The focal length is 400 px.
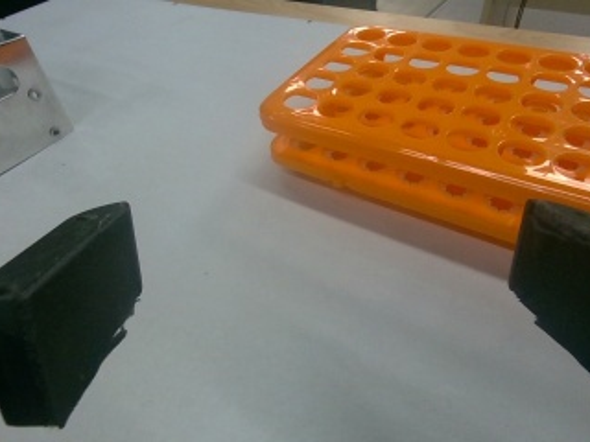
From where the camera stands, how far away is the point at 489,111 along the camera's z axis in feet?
0.64

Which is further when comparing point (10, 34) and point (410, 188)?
point (10, 34)

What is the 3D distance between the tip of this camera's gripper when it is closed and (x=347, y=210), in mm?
113

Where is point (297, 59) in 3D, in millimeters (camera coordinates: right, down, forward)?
(3, -146, 362)

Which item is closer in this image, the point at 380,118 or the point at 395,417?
the point at 395,417

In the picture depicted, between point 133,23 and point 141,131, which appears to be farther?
point 133,23

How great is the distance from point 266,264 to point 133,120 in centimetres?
18.8

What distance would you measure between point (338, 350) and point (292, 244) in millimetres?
64

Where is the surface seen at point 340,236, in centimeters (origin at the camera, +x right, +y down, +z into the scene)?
(2.4, 0.8, 21.1)

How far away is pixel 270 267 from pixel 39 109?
217 mm

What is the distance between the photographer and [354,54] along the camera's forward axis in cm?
25.5

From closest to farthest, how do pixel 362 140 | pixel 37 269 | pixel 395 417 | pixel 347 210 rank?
1. pixel 37 269
2. pixel 395 417
3. pixel 362 140
4. pixel 347 210

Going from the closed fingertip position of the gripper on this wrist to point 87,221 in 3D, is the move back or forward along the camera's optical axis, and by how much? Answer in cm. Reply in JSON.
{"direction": "back", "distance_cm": 3.6}

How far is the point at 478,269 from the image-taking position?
0.615 feet

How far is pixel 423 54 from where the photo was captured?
0.794 feet

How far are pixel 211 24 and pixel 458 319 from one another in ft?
1.35

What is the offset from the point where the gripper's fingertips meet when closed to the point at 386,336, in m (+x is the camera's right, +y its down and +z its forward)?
(0.029, 0.042, 0.057)

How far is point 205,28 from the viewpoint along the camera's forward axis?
0.44 meters

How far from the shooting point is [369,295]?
184 mm

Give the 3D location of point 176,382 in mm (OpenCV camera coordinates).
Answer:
(-49, 66, 165)

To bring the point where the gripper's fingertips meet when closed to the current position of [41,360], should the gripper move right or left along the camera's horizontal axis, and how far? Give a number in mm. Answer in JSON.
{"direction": "left", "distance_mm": 47}

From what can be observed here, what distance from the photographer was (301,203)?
23.2 cm

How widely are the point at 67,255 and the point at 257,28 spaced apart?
0.41m

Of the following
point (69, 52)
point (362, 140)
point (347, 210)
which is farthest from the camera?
point (69, 52)

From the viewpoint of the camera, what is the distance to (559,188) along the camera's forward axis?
156 millimetres

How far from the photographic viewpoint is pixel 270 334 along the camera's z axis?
17.5 centimetres

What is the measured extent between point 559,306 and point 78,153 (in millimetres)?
305
